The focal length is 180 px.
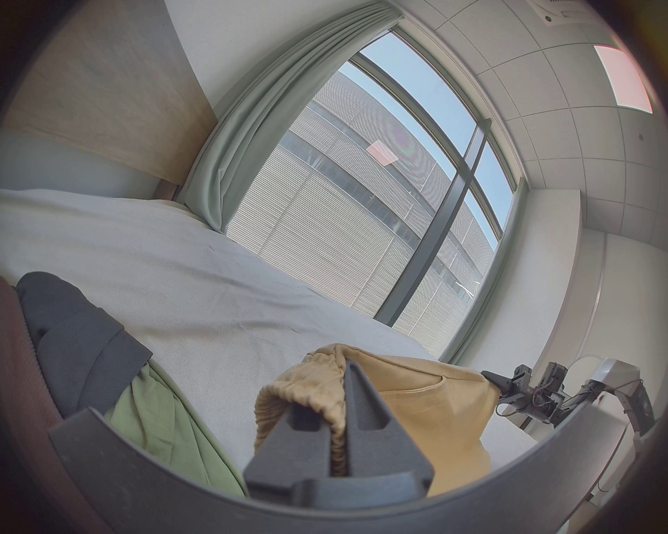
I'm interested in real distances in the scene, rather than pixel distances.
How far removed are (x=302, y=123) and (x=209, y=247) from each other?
963 mm

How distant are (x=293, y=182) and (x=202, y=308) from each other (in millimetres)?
947

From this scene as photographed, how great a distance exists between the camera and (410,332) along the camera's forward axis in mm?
1472

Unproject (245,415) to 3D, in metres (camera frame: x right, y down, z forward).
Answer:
(-0.094, 0.157, 0.145)

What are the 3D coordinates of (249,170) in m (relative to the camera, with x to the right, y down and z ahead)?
(-0.420, -0.486, 0.784)

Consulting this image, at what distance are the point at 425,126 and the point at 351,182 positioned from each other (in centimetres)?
93.5

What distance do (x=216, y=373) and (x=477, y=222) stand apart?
227.4 centimetres

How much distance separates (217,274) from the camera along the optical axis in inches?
15.80

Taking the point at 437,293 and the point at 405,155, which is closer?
the point at 405,155

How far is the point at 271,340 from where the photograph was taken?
313mm

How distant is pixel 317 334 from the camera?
18.62 inches

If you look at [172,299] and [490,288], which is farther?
[490,288]

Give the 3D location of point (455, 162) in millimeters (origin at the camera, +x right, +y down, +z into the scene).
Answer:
(1160, -1007, 1362)

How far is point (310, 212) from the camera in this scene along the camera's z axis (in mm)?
1074

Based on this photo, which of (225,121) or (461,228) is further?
(461,228)

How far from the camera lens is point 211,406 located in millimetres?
128

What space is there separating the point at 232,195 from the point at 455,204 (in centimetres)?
162.2

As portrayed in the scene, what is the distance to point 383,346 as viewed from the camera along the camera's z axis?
2.400 ft

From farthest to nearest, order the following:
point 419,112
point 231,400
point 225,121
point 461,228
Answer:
point 461,228, point 419,112, point 225,121, point 231,400

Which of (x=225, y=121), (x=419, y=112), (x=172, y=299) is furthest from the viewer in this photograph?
(x=419, y=112)

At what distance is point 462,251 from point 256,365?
192.2 centimetres

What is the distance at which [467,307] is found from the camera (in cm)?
165.7

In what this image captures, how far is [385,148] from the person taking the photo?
3.818 feet
